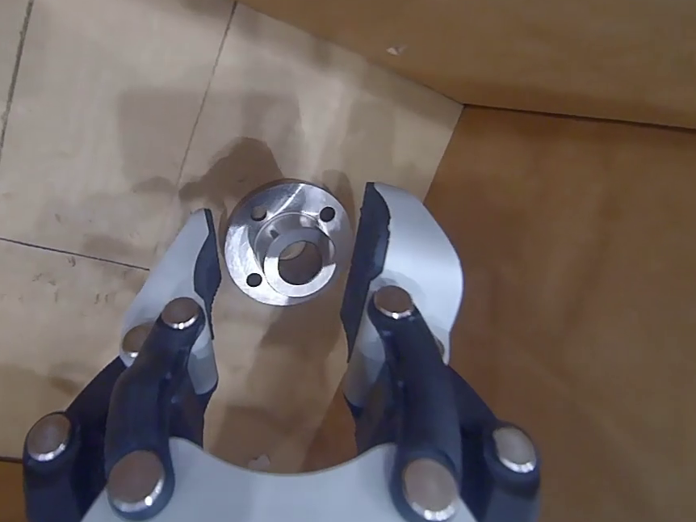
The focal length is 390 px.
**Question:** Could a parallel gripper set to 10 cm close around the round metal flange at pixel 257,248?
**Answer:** Yes

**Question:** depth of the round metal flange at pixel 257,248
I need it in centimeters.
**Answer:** ~16.0 cm

